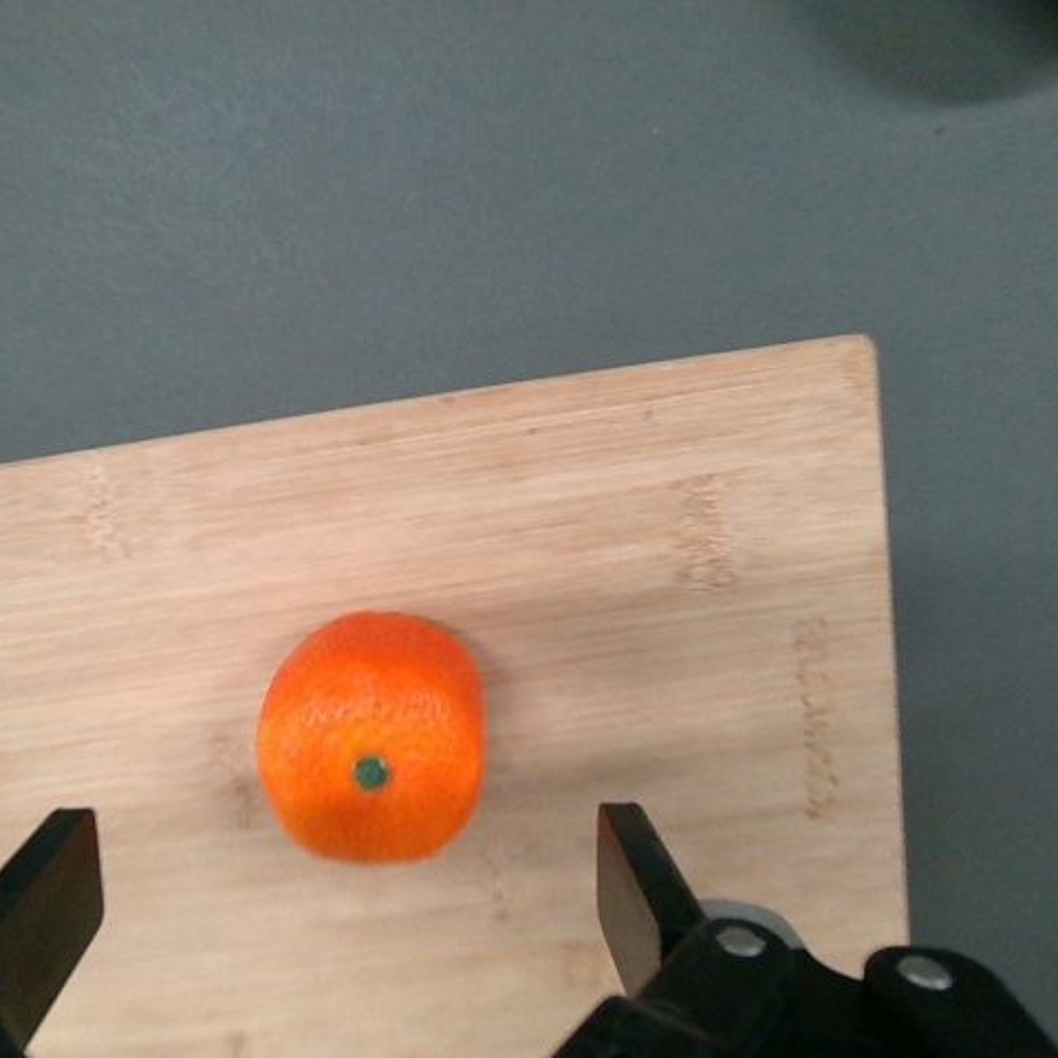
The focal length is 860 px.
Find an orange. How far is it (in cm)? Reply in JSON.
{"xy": [369, 739], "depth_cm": 21.9}
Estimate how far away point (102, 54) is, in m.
0.26
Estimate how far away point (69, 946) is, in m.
0.14
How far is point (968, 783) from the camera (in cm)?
28.9
